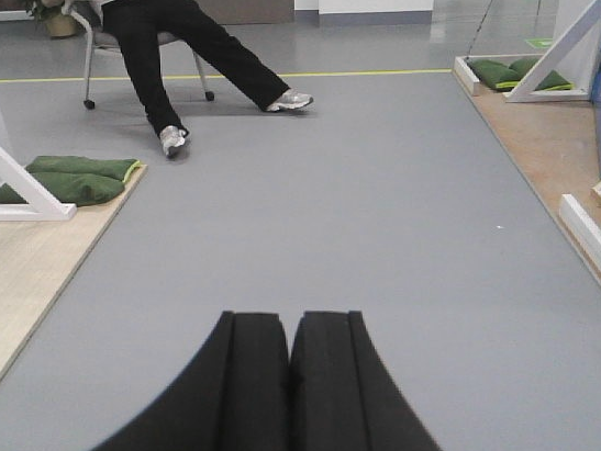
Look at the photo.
Which is the more faraway one, point <107, 187> or point <401, 328>?
Answer:
point <107, 187>
Roughly how far is point <117, 137> from point <114, 425> in the actual scene? No need to be exact. Say it as you would aloud.
Answer:
six feet
Give me the direct distance from point <575, 190> to point <107, 187>. No need to be exact. Say it as you would aloud.
Answer:
six feet
distance from camera to point <575, 190>? No need to be exact. Say it as you would aloud.
Answer:
six feet
What's the z-distance of point <114, 425> from the camera? No need to be exact. Say it as you would aloud.
Answer:
four feet
